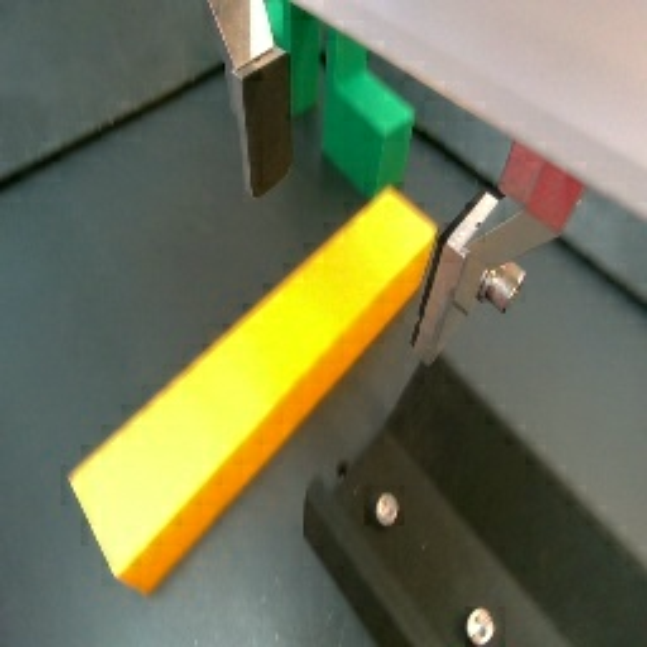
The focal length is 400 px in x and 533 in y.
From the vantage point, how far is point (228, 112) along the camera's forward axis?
0.332m

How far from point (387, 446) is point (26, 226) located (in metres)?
0.258

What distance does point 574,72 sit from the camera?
0.176 feet

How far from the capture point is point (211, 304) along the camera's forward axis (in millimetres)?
242

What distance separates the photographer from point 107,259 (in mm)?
255

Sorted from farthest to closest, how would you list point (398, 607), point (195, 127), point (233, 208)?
point (195, 127) > point (233, 208) > point (398, 607)

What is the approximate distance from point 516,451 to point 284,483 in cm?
10.8

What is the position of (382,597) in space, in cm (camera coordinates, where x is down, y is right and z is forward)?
(6.8, 2.2, 13.2)

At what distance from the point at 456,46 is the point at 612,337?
0.820 feet

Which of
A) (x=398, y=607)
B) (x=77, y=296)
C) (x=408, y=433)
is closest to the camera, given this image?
(x=398, y=607)

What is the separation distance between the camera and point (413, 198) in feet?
0.967

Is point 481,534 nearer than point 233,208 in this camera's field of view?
Yes

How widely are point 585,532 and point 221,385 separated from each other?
0.159 meters

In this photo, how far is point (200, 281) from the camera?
250 millimetres

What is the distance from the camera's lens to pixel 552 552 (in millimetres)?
167

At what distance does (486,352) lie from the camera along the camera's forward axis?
0.237 metres

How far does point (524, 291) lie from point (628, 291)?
69 millimetres

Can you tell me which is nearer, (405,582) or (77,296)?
(405,582)

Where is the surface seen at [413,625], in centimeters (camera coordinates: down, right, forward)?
(7.3, 3.2, 12.8)

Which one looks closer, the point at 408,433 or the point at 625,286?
the point at 408,433

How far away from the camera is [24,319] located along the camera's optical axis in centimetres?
23.1

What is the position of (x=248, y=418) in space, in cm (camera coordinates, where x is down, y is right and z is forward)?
(3.0, -2.9, 17.1)

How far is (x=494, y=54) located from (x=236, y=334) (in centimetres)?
15.0
